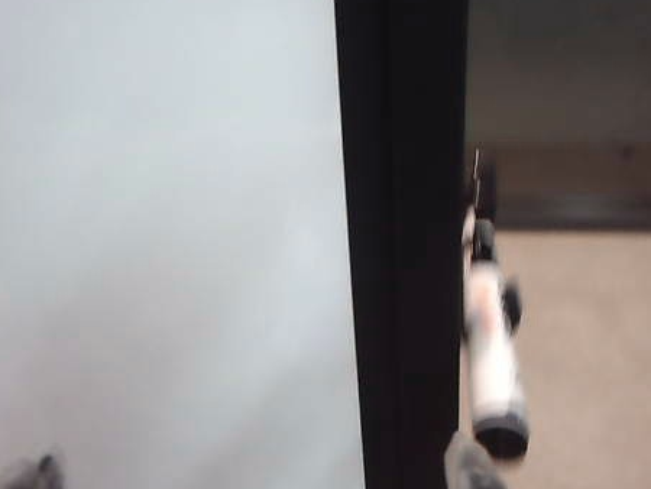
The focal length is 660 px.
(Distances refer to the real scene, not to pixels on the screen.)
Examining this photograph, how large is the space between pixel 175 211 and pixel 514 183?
5.850ft

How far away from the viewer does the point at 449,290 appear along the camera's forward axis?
202mm

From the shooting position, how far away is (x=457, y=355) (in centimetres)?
21.4

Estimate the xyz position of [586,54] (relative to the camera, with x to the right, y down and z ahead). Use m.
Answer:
(0.682, -0.498, 1.709)

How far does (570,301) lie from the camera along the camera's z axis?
1691 mm

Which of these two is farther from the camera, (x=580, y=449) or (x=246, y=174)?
(x=580, y=449)

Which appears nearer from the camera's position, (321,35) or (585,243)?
(321,35)

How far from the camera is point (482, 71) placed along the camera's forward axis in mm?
1756

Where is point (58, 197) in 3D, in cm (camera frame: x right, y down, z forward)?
(-9.6, -1.7, 23.5)

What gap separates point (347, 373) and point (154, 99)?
0.398 ft

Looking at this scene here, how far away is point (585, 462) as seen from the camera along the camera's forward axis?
1251 mm

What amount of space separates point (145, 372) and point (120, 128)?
0.347 feet

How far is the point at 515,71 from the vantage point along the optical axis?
1.749 meters

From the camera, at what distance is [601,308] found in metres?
1.662

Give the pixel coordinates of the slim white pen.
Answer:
(492, 343)

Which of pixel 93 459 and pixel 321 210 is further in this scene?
pixel 93 459

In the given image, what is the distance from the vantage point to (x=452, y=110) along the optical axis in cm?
17.4

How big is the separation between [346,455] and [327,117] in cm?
14.2
